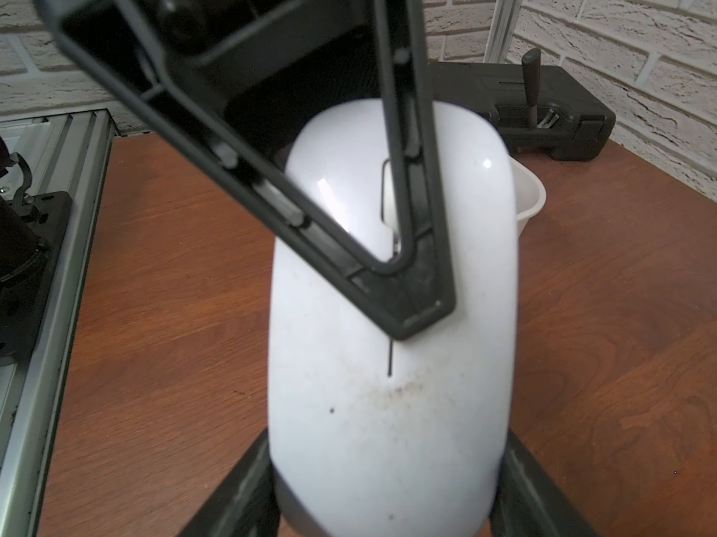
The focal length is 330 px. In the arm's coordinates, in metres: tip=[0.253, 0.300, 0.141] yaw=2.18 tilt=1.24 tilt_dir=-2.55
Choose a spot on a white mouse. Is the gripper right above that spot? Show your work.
White mouse: at (387, 416)
Spot straight below the gripper: (388, 445)
Offset right in the picture ≈ -0.002 m
Offset up in the picture ≈ -0.005 m, after correcting for the viewing angle (in raw pixels, the point is above the landing spot)
Picture right, in the arm's axes = (cos(yaw), sin(yaw)) = (cos(2.18), sin(2.18)) = (-0.572, 0.820)
Picture up, in the arm's axes = (-sin(yaw), cos(yaw)) = (-0.820, -0.572)
Move = offset right × picture right + offset up × picture up = -0.002 × (-0.572, 0.820) + (-0.005) × (-0.820, -0.572) = (0.005, 0.001) m
Goal = tip + move = (0.253, 0.300) + (0.005, 0.001) = (0.258, 0.301) m
Distance to move = √(0.005² + 0.001²) = 0.005 m
Lined up (within 0.02 m)? 0.005 < 0.02, so yes
